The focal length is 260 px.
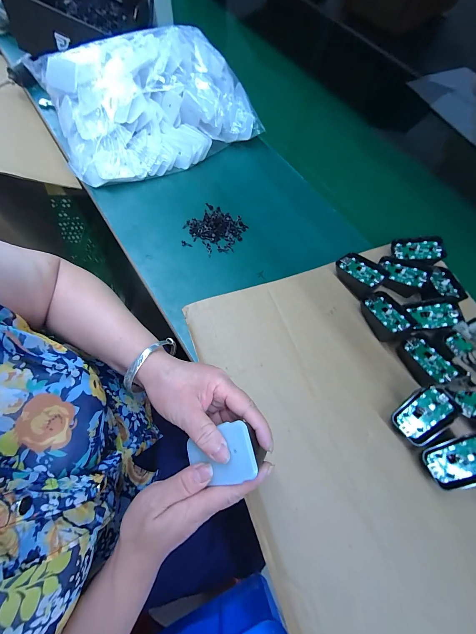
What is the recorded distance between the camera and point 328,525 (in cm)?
27.4

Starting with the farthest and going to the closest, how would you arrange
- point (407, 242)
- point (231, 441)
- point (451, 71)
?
point (451, 71), point (407, 242), point (231, 441)

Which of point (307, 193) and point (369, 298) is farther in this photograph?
point (307, 193)

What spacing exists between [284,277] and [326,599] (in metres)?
0.370

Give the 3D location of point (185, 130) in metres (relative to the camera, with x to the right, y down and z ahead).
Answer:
(-0.099, -0.349, 0.480)

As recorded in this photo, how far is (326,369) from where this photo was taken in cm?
33.9

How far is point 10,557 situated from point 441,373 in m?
0.431

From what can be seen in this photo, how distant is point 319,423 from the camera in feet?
1.021

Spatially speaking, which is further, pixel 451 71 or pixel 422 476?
pixel 451 71

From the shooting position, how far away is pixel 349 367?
1.124 ft

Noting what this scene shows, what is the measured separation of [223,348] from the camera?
347 mm

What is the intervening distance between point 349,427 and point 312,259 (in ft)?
0.813

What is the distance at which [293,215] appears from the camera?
452 millimetres

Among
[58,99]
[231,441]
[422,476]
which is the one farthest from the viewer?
[58,99]

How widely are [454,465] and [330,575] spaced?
178 mm

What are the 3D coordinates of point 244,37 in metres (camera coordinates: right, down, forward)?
(0.019, -0.834, 0.766)

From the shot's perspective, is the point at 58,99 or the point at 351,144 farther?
the point at 351,144

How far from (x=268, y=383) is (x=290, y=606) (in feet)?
0.698

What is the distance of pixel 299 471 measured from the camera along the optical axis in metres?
0.289

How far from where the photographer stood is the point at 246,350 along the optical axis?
348 millimetres

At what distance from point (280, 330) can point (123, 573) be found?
0.935ft

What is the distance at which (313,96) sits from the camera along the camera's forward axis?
2.543 feet

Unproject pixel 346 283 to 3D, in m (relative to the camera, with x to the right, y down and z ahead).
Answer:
(0.167, -0.052, 0.397)
